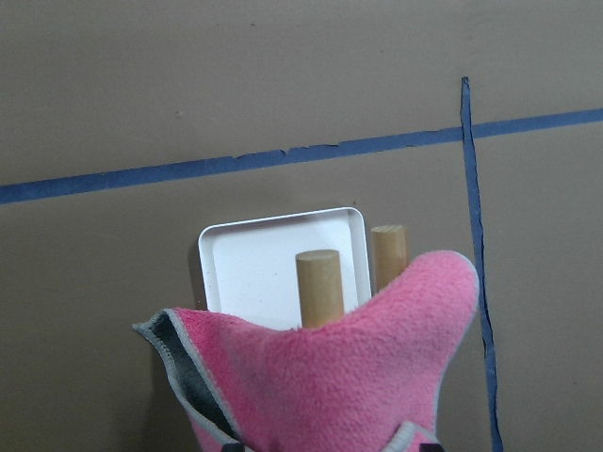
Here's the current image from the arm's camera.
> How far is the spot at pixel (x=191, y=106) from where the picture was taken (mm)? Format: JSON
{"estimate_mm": 261}
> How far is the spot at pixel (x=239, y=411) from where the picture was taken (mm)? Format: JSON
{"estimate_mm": 176}
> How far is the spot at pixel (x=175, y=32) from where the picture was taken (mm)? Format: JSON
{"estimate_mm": 255}
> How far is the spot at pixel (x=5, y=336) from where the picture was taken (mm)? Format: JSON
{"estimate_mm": 244}
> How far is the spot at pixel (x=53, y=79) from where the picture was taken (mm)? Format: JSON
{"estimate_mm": 240}
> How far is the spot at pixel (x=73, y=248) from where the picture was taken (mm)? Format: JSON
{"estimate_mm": 250}
